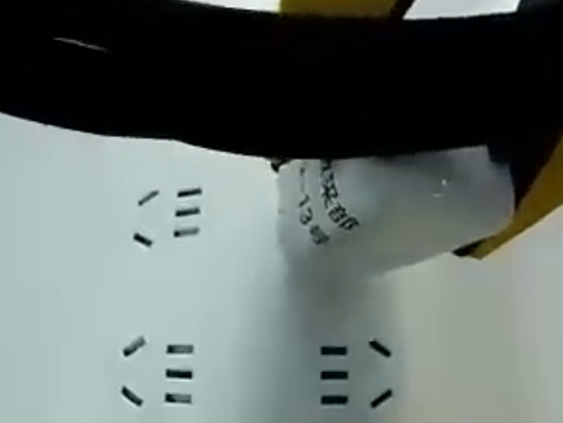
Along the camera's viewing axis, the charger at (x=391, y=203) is 0.068 metres out.
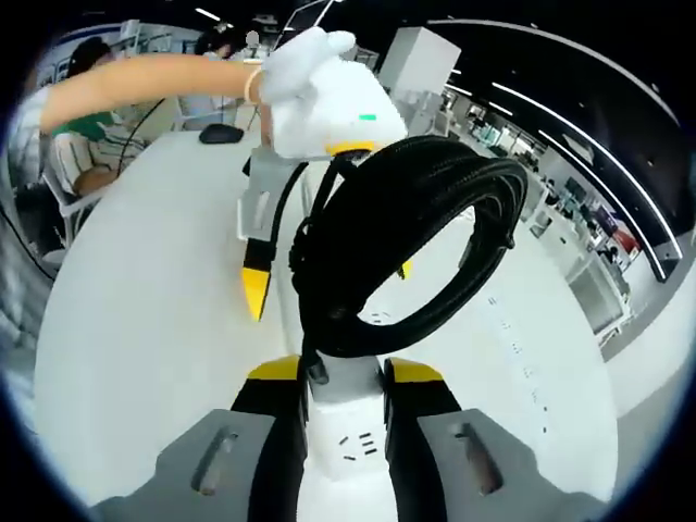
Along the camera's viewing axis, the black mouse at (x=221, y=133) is 0.360 metres out.
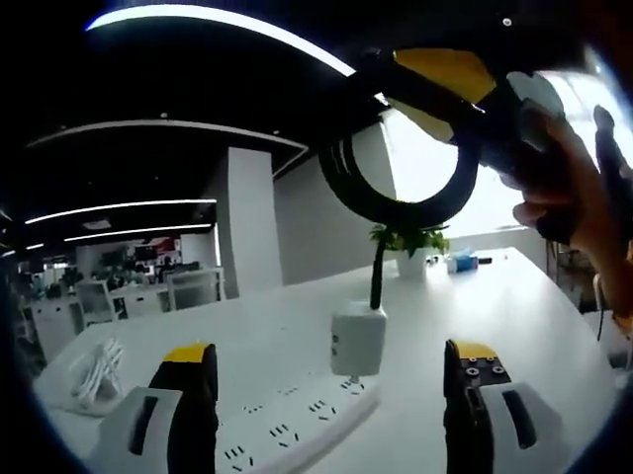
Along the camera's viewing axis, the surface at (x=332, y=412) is 0.146 metres out.
